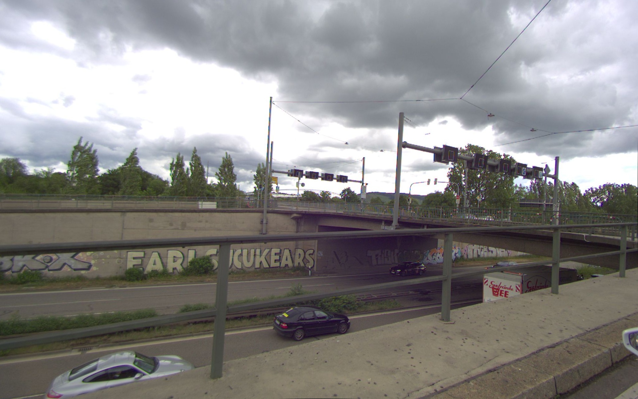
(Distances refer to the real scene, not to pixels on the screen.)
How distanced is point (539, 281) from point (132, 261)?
105 feet

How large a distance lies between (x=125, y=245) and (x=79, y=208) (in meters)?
4.54

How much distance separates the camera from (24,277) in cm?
2502

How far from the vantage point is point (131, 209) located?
29.2 meters

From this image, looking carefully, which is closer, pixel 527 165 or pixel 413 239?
pixel 527 165

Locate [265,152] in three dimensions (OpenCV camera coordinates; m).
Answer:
(-6.03, -5.10, 35.11)

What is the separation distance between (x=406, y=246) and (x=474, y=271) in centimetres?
2512

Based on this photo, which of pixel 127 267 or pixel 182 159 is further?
pixel 182 159

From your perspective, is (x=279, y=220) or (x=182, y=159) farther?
(x=182, y=159)

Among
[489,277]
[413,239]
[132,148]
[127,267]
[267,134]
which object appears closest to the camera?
[489,277]

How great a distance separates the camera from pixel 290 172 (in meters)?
56.5

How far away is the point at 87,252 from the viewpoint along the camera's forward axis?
1085 inches

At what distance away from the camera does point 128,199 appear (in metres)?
34.6

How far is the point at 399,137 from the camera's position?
25.1 metres

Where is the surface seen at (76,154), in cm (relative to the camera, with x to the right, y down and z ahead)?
(-2720, -502, 3634)

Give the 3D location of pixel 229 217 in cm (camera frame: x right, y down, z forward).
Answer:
(-945, 158, 3354)

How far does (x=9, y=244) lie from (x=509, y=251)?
71764 millimetres

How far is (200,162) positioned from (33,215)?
82.2 ft

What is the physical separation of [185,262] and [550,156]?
1649 inches

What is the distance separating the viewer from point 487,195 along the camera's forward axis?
261ft

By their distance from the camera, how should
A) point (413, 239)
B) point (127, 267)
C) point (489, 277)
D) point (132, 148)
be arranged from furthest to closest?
point (413, 239)
point (132, 148)
point (127, 267)
point (489, 277)

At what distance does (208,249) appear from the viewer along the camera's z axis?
3257cm

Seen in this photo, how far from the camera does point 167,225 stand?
3066 cm
